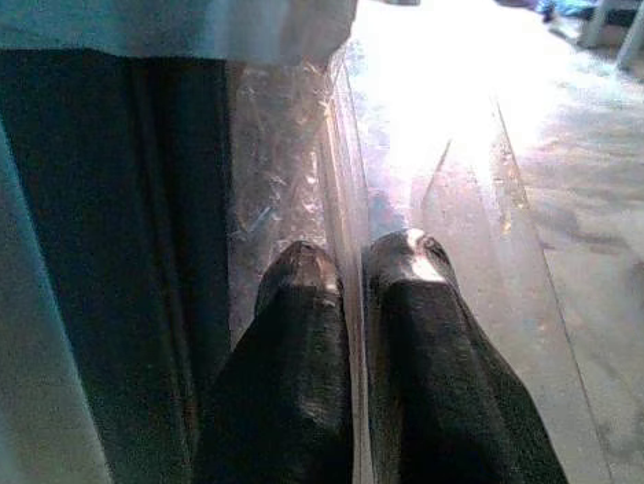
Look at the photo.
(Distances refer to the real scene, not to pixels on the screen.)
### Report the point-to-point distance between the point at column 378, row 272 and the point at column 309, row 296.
Around 1.5 centimetres

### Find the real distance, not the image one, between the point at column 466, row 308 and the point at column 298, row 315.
Around 2.3 centimetres

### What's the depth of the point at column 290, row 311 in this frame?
Around 7.3 centimetres

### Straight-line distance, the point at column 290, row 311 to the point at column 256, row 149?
Around 4.2 centimetres

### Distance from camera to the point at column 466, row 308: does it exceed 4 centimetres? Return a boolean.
True

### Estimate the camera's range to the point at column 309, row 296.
Around 7.6 centimetres

